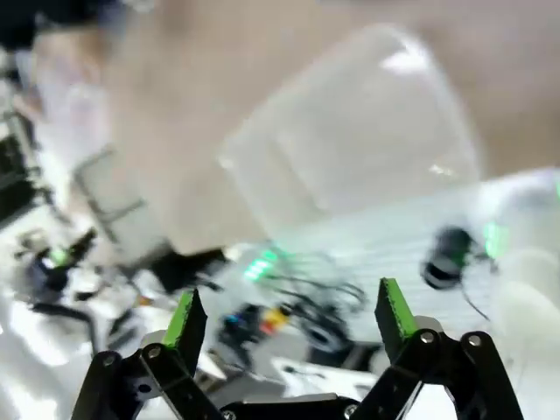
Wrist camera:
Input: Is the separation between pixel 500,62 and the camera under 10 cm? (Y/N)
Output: N
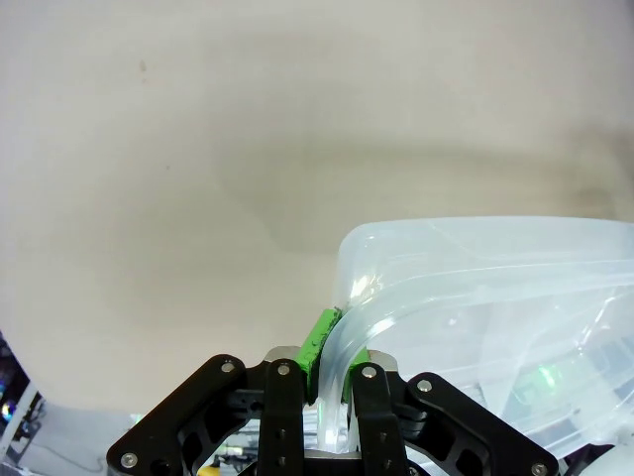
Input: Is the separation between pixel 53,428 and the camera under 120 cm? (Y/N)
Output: N
